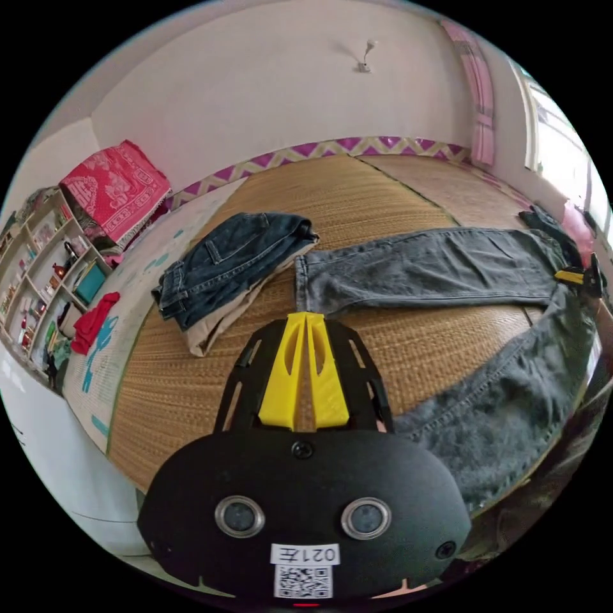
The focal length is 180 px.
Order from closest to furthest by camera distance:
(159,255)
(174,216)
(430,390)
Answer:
(430,390) → (159,255) → (174,216)

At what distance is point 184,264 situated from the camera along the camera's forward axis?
1.488 ft

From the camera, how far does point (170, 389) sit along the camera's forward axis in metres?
0.316

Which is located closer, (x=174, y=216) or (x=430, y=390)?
(x=430, y=390)

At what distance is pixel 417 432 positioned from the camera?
193 millimetres

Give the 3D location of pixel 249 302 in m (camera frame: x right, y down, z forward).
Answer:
(-0.141, -0.020, 0.409)

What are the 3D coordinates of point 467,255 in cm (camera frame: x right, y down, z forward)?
(42.1, -15.0, 35.6)

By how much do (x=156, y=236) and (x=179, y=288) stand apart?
153.5 cm

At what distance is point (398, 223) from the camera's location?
1.630 feet

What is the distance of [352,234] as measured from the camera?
0.500 meters

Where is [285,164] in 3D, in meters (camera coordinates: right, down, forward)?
(-0.262, -1.586, 1.555)

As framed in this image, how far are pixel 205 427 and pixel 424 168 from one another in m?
1.850

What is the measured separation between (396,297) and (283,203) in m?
0.742

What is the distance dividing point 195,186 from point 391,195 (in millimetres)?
2216

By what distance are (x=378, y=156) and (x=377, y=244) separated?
1.692 m

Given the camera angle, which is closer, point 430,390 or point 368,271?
point 430,390

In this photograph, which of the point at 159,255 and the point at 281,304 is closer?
the point at 281,304

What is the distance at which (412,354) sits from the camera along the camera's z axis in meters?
0.268

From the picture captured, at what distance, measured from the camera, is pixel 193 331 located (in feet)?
1.128

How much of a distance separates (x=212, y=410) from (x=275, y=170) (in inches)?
75.34

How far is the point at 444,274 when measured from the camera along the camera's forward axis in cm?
34.1

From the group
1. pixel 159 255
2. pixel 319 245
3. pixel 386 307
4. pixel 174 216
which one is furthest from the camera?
pixel 174 216

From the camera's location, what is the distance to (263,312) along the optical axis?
39.1cm
